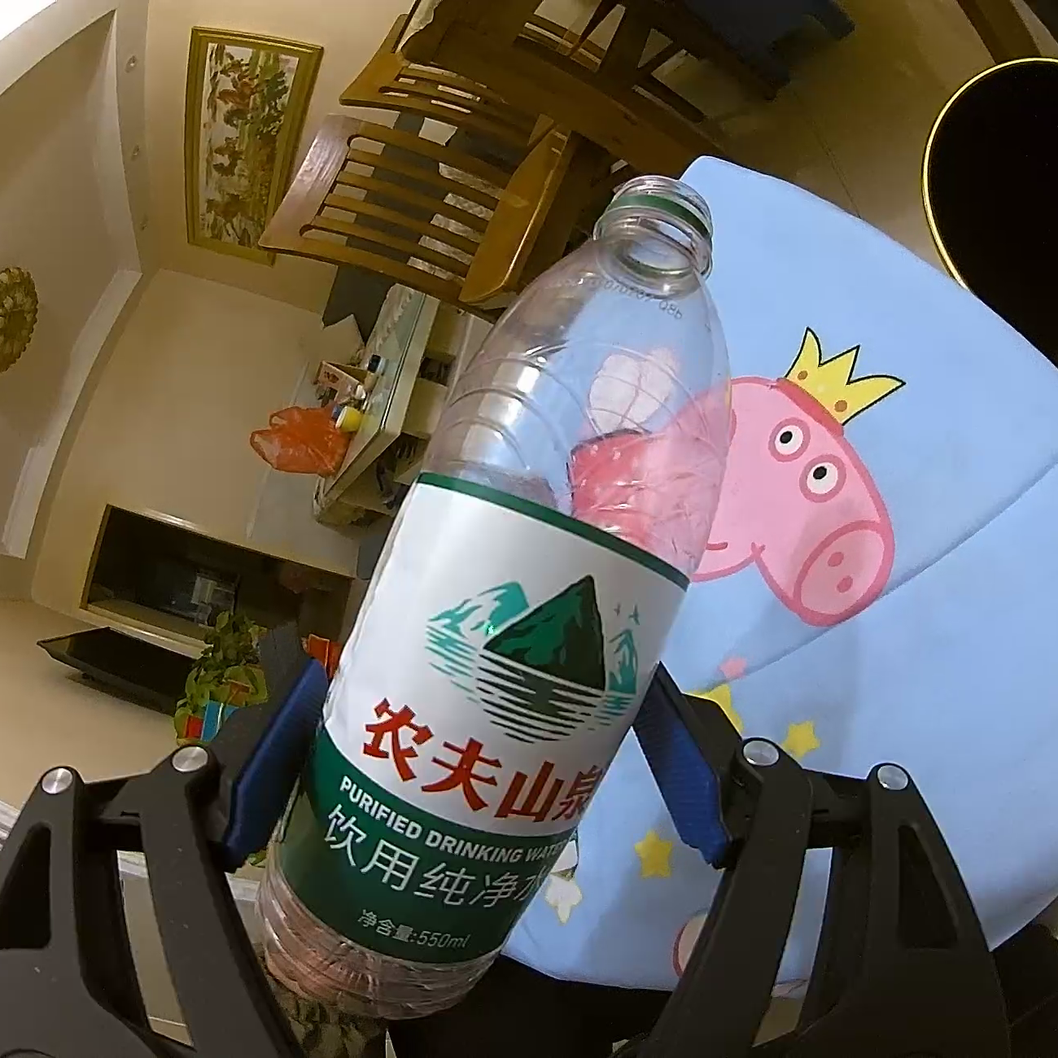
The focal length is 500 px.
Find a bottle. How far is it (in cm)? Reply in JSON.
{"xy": [547, 538], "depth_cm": 7.6}
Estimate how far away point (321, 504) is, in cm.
293.2
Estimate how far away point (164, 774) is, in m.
0.063
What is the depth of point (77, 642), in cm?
144.7
